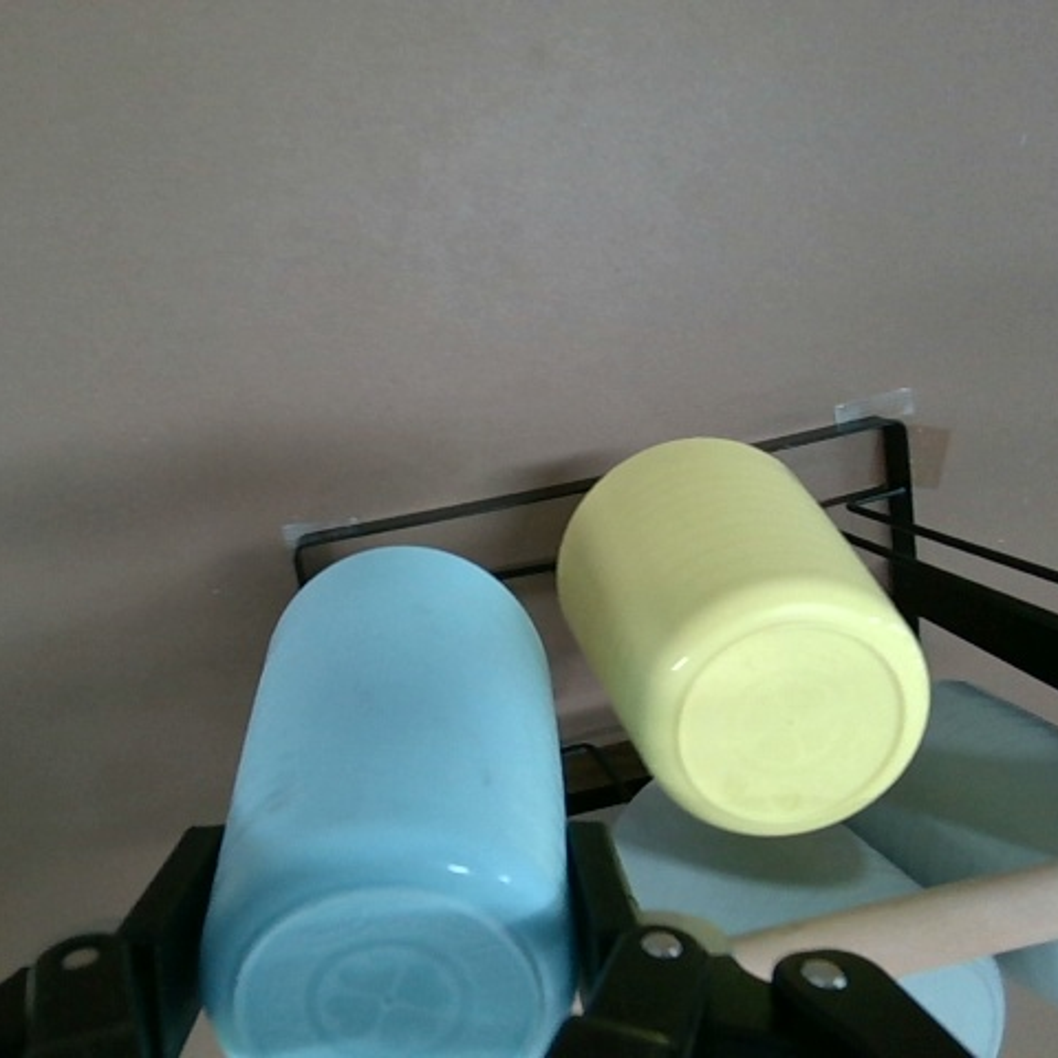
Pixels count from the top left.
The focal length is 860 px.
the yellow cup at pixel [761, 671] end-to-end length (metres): 0.095
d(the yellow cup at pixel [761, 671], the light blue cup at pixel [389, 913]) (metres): 0.084
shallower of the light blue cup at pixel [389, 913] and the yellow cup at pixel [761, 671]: light blue cup
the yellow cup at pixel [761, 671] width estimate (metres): 0.058
